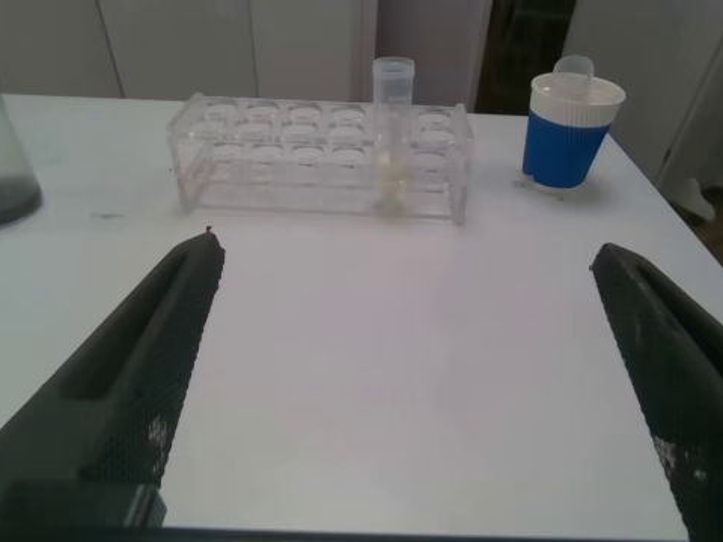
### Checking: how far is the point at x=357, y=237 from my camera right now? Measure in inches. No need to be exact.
16 inches

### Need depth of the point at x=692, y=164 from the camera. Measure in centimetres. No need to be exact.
164 centimetres

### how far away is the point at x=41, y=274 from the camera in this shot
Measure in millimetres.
354 millimetres

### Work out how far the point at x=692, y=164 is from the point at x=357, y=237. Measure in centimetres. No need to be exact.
171 centimetres

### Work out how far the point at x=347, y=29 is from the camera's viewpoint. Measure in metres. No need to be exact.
1.03 metres

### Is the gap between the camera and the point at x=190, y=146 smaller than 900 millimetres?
yep

